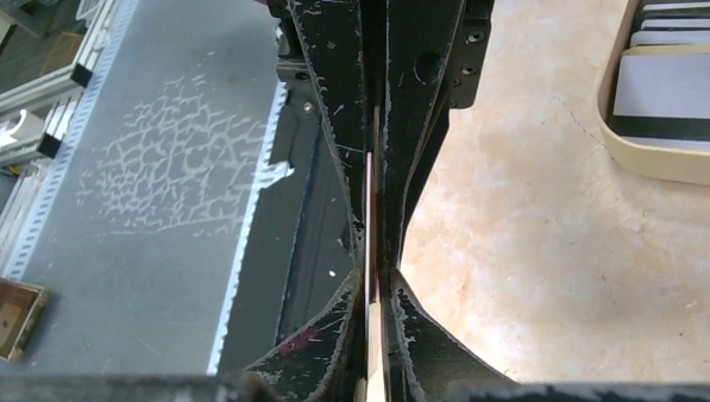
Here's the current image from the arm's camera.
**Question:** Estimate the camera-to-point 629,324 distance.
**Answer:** Approximately 0.270 m.

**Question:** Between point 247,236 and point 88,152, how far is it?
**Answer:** Approximately 0.348 m.

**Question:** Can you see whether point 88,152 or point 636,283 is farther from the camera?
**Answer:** Point 88,152.

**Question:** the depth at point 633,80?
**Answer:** Approximately 0.295 m.

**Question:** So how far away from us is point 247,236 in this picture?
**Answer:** Approximately 0.453 m.

